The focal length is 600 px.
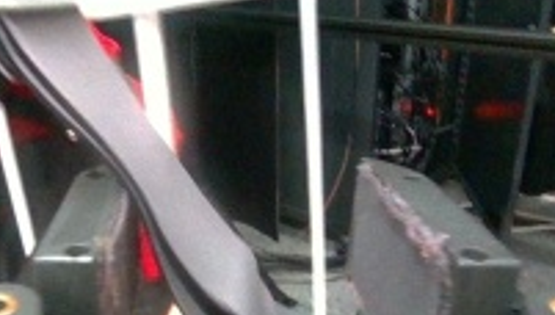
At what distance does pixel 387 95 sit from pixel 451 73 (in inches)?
9.72

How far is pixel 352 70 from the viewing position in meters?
1.581

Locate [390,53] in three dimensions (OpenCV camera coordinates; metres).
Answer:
(0.337, -0.317, 1.934)

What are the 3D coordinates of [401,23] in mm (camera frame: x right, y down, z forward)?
(219, -242, 1146)

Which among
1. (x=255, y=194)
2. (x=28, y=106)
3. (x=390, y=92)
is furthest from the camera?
(x=390, y=92)

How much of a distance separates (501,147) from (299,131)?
1.738 ft

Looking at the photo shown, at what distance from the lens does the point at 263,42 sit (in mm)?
1566

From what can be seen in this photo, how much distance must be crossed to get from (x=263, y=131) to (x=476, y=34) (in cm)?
70.9

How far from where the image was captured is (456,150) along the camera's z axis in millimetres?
2133

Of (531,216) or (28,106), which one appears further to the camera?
(531,216)

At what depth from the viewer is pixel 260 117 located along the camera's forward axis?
1.642 meters

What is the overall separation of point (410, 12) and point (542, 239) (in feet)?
2.625

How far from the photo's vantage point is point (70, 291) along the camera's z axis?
70mm

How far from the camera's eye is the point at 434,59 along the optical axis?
2.011 metres

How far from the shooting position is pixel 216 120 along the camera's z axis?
1.724 m

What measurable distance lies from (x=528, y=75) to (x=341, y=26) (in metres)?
0.564

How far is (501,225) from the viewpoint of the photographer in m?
1.678

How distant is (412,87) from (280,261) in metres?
0.714

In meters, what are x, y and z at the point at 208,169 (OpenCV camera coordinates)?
(-0.213, 0.038, 1.805)

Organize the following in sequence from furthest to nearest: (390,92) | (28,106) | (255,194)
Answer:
(390,92)
(255,194)
(28,106)

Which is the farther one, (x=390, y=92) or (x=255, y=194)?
(x=390, y=92)

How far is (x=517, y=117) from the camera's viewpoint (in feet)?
5.186
